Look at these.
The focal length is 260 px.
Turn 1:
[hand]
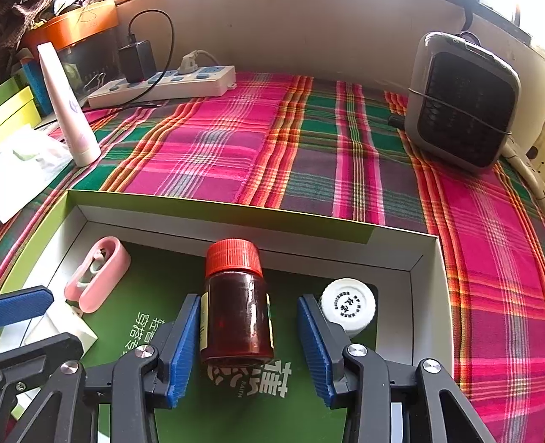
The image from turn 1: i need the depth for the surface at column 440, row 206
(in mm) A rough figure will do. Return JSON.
{"result_mm": 185}

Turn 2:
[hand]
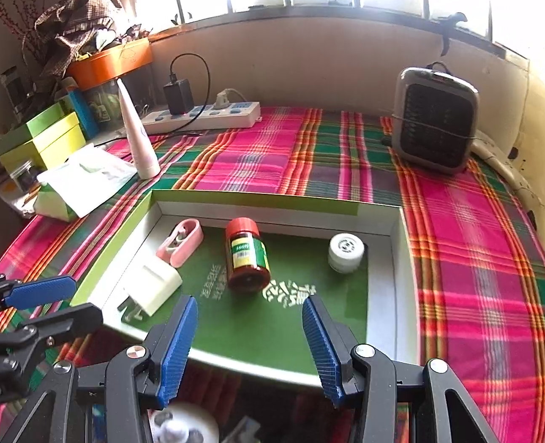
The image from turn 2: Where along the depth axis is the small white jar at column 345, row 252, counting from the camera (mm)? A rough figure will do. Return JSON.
{"result_mm": 189}

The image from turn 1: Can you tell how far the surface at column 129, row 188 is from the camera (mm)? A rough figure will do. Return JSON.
{"result_mm": 194}

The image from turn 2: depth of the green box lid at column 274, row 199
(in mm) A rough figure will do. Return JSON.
{"result_mm": 224}

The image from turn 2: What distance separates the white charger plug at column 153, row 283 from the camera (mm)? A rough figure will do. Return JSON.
{"result_mm": 177}

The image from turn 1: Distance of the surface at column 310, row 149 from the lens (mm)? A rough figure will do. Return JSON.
{"result_mm": 227}

